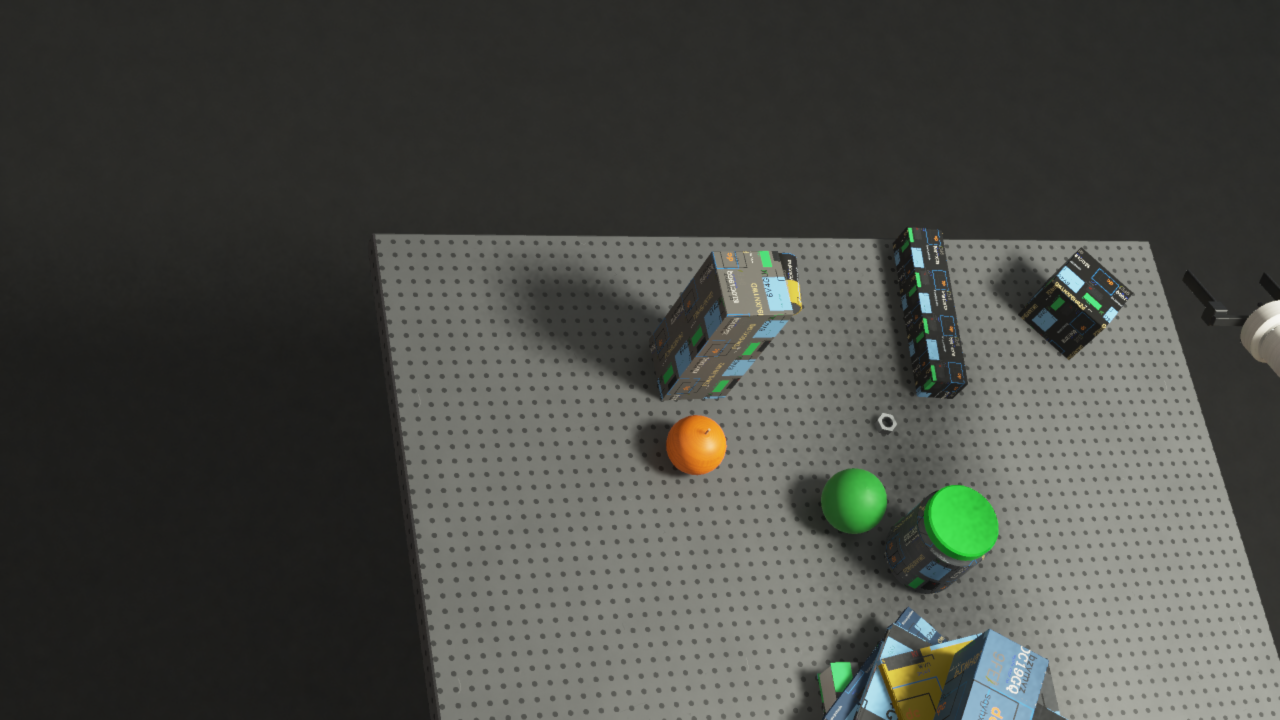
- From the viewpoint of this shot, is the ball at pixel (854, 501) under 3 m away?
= yes
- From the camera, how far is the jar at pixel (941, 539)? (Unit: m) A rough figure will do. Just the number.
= 2.0
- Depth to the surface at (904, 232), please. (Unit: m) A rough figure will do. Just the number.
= 2.3
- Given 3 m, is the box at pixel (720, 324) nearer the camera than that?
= yes
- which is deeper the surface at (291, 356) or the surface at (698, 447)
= surface at (291, 356)
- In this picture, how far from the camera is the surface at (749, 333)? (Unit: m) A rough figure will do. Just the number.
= 2.0
